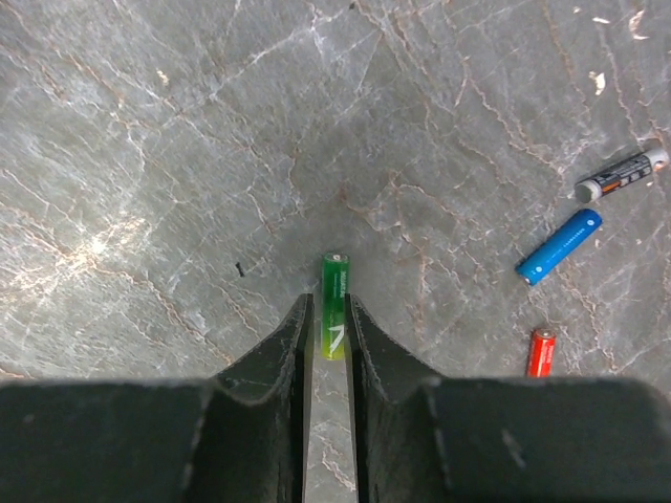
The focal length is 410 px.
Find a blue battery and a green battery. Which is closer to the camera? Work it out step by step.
Blue battery: at (585, 220), depth ≈ 18.0 cm
Green battery: at (337, 262), depth ≈ 15.1 cm
Depths: 15.1 < 18.0
Closer: green battery
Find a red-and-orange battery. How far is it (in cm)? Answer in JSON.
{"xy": [543, 340], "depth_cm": 20.0}
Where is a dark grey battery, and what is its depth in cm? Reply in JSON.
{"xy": [615, 177], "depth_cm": 17.5}
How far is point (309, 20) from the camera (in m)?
0.126
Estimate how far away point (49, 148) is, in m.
0.117
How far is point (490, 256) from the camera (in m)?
0.181
